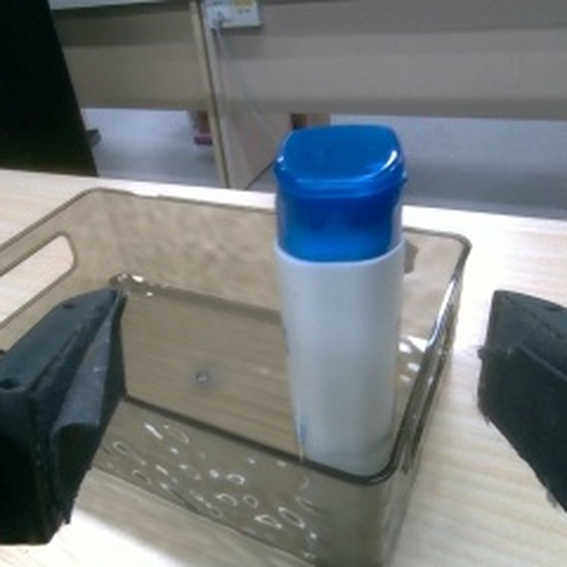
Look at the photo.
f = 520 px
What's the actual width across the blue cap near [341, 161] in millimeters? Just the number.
28
